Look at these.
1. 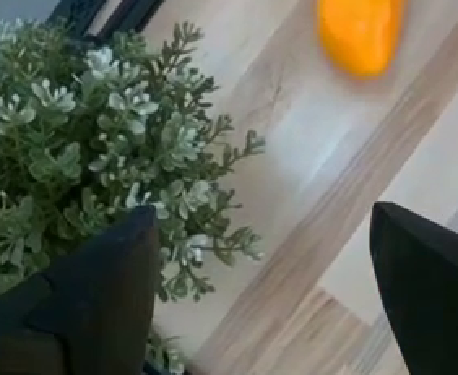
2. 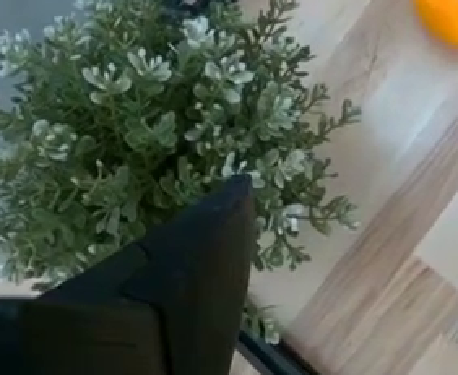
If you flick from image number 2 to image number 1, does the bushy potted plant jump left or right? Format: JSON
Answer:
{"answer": "left"}
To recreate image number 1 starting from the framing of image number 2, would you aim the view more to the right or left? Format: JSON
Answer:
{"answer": "right"}
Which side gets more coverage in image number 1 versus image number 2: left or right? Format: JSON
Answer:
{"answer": "right"}
